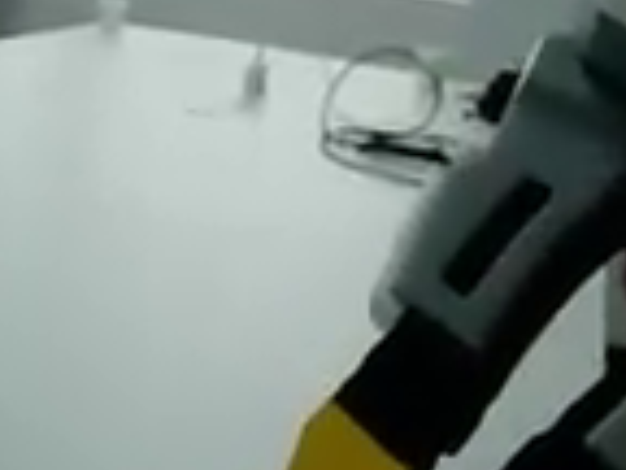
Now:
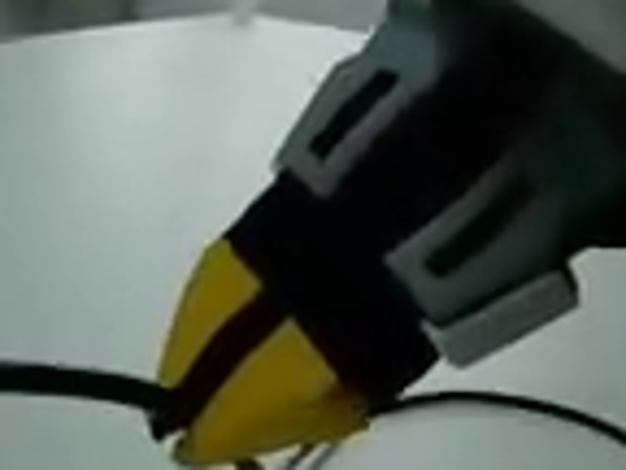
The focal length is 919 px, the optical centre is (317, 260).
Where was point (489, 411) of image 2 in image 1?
hidden
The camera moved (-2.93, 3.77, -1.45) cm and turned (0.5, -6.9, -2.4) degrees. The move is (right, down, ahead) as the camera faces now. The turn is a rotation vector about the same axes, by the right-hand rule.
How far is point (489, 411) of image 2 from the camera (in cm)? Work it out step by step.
In image 1: hidden, so can't triangulate
Depth by eye: about 53.7 cm
